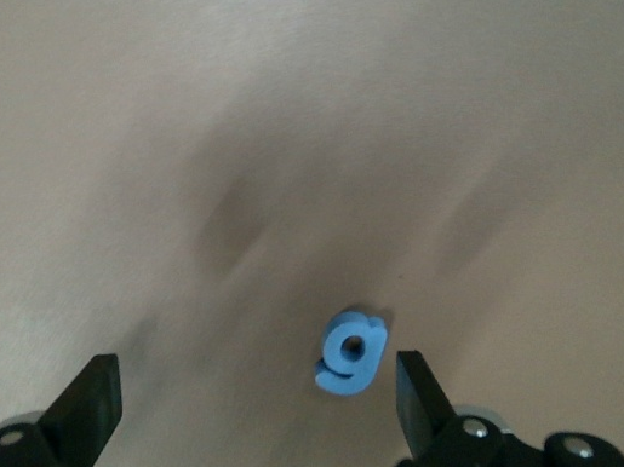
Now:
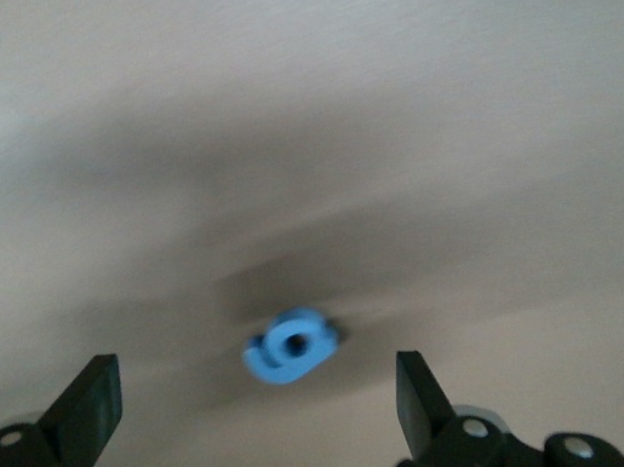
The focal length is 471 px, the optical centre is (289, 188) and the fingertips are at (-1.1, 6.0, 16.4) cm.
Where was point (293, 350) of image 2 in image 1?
[352, 354]
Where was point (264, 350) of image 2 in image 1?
[327, 357]
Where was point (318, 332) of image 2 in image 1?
[368, 330]
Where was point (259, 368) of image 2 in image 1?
[327, 378]
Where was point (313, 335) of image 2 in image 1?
[364, 335]
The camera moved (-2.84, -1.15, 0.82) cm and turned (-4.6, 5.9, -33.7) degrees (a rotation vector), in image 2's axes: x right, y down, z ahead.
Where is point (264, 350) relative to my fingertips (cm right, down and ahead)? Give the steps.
In image 1: (327, 357)
Lens distortion: small
Without the rotation = (327, 357) rotated by (4.6, -5.9, 33.7) degrees = (193, 298)
Disparity in x = 193 - 264 = -71 px
Pixels from centre = 193 - 289 = -96 px
Depth = (focal length * move right - pixels from centre * move ahead) / disparity = (471 * (-2.84) - (-96) * 0.82) / (-71) = (-1337.64 - (-78.72)) / (-71) = -1258.92 / (-71) = 17.7 cm
Right of the camera = (x - centre x) * depth / focal length = (264 - 289) * 17.7 / 471 = -0.9 cm
Down from the camera = (y - centre y) * depth / focal length = (350 - 188) * 17.7 / 471 = 6.1 cm
From the fingertips = (right, down, depth) - fingertips = (-0.9, 6.1, 17.7) - (-1.1, 6.0, 16.4) = (0.2, 0.1, 1.3) cm
Between the fingers? maybe
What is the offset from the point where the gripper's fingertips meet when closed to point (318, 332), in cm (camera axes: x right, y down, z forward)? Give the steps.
In image 1: (368, 330)
Lens distortion: small
Without the rotation = (368, 330) rotated by (4.6, -5.9, 33.7) degrees = (242, 297)
Disparity in x = 242 - 318 = -76 px
Pixels from centre = 242 - 289 = -47 px
Depth = (focal length * move right - pixels from centre * move ahead) / disparity = (471 * (-2.84) - (-47) * 0.82) / (-76) = (-1337.64 - (-38.54)) / (-76) = -1299.1 / (-76) = 17.1 cm
Right of the camera = (x - centre x) * depth / focal length = (318 - 289) * 17.1 / 471 = 1.1 cm
Down from the camera = (y - centre y) * depth / focal length = (332 - 188) * 17.1 / 471 = 5.2 cm
From the fingertips = (right, down, depth) - fingertips = (1.1, 5.2, 17.1) - (-1.1, 6.0, 16.4) = (2.2, -0.8, 0.7) cm
Between the fingers? maybe
